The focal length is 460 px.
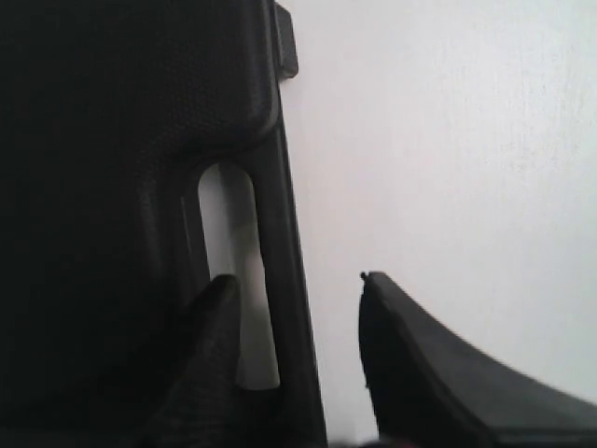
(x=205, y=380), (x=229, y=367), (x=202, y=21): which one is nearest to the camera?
(x=205, y=380)

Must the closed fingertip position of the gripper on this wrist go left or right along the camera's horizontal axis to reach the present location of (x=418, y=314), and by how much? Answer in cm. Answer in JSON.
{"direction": "right", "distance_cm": 2.3}

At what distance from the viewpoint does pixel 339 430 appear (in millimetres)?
203

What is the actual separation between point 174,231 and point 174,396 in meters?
0.084

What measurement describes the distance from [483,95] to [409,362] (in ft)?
0.478

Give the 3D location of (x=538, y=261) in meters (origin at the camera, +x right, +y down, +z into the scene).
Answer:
(0.102, 0.025, 0.196)

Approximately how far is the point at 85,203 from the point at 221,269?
7.0 centimetres

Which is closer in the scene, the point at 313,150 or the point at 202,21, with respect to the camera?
the point at 202,21

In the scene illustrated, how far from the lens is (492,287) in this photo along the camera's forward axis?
0.648ft

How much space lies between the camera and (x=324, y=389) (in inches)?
7.93

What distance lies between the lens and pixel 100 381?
6.8cm

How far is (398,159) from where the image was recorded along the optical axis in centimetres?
19.4

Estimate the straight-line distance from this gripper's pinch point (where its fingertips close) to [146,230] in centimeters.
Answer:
5.7

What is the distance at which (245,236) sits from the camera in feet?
0.642

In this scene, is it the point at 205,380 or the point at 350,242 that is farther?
the point at 350,242

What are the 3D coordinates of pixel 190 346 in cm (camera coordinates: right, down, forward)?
(-1.8, 2.5, 8.0)

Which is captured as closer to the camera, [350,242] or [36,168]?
[36,168]

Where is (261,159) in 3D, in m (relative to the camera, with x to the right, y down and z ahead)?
(-0.011, -0.013, 0.139)

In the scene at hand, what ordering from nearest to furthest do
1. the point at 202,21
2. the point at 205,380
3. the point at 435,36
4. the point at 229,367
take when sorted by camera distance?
the point at 205,380 → the point at 229,367 → the point at 202,21 → the point at 435,36

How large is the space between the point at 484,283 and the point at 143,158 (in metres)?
0.147

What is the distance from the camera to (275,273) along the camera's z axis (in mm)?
141

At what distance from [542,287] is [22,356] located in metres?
0.198

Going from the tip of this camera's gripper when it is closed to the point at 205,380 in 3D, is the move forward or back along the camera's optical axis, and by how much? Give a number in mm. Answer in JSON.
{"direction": "back", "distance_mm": 39}

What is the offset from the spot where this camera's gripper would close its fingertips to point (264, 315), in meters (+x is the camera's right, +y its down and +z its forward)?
(-0.016, 0.016, 0.078)

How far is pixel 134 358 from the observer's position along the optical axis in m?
0.076

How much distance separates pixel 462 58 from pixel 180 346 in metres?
0.165

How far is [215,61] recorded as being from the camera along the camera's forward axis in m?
0.138
